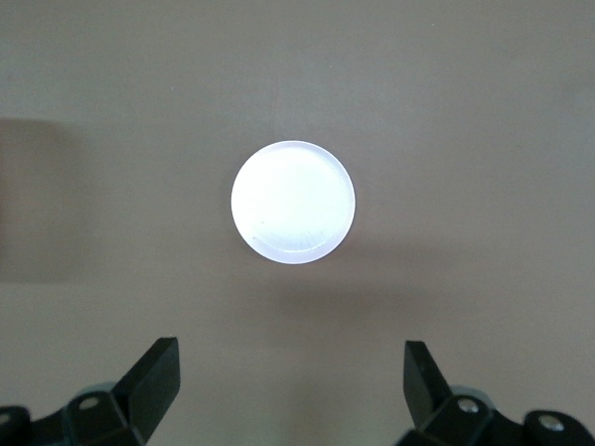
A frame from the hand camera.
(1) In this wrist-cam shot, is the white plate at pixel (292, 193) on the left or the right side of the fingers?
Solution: left
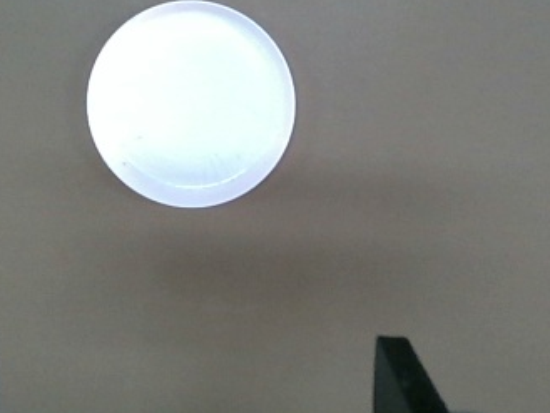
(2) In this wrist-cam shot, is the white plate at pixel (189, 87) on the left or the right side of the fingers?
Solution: left
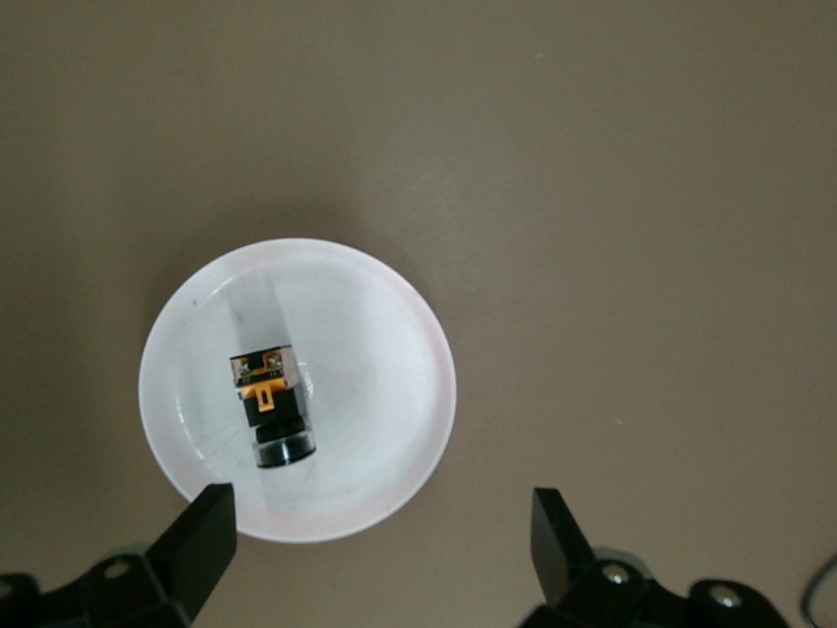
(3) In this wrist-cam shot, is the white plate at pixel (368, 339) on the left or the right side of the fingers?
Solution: left
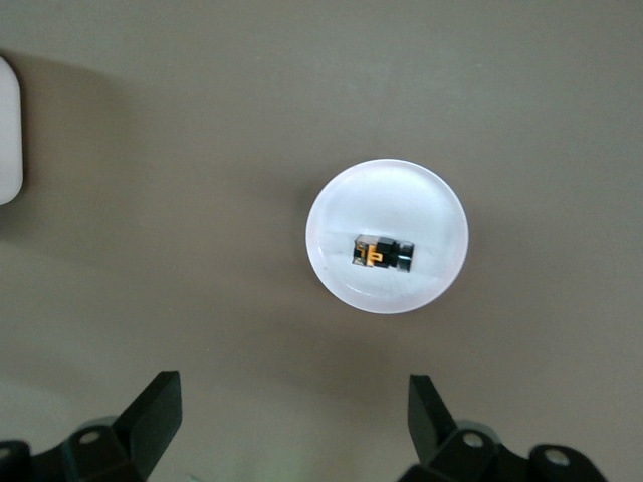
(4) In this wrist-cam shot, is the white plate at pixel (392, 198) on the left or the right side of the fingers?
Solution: right
